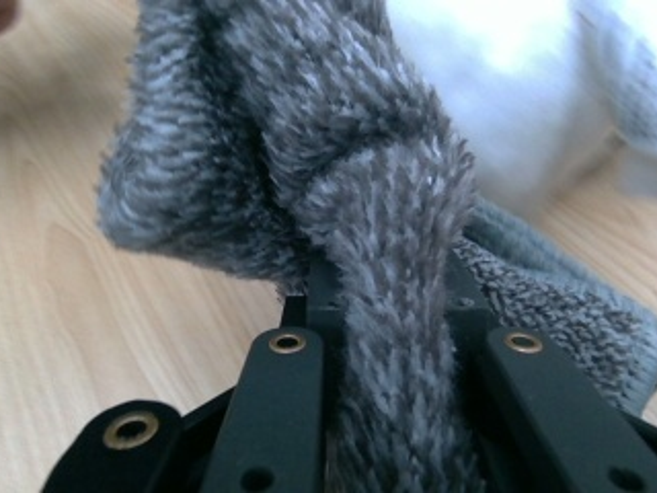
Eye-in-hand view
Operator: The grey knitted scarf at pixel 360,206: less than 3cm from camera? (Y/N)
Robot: N
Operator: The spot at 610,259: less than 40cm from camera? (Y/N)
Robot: Y
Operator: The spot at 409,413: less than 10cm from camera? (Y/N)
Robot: Y
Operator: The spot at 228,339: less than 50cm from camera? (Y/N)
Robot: Y
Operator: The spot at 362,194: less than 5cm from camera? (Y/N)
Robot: N
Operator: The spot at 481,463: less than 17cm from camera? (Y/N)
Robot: Y
